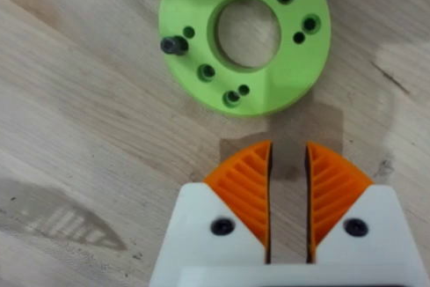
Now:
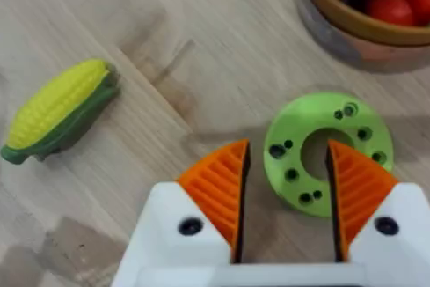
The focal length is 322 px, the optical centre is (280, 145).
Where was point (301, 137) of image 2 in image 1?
[204, 18]
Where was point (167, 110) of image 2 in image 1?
[28, 21]
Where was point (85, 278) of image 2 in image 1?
[36, 228]
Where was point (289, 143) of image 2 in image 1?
[190, 30]
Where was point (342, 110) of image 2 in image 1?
out of view
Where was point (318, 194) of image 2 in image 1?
[245, 89]
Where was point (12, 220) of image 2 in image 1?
out of view
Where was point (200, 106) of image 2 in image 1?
[67, 6]
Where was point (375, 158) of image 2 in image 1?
[308, 24]
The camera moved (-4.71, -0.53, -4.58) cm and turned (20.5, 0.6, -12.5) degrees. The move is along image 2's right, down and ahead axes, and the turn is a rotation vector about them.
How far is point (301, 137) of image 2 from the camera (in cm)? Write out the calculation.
Same point in image 1: (204, 18)
Lens distortion: small
Without the rotation = (204, 18) rotated by (-20.5, -0.6, 12.5) degrees = (222, 126)
Shift in x = 222 − 301 = -79 px
Pixels from centre = 222 − 280 = -58 px
Depth = (focal length × move right − pixels from centre × move ahead) / shift = (322 × (-4.71) − (-58) × (-4.58)) / (-79) = (-1516.62 − 265.64) / (-79) = -1782.26 / (-79) = 22.6 cm
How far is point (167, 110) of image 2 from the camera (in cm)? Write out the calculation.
Same point in image 1: (28, 21)
Lens distortion: small
Without the rotation = (28, 21) rotated by (-20.5, -0.6, 12.5) degrees = (64, 94)
Shift in x = 64 − 167 = -103 px
Pixels from centre = 64 − 280 = -216 px
Depth = (focal length × move right − pixels from centre × move ahead) / shift = (322 × (-4.71) − (-216) × (-4.58)) / (-103) = (-1516.62 − 989.28) / (-103) = -2505.9 / (-103) = 24.3 cm
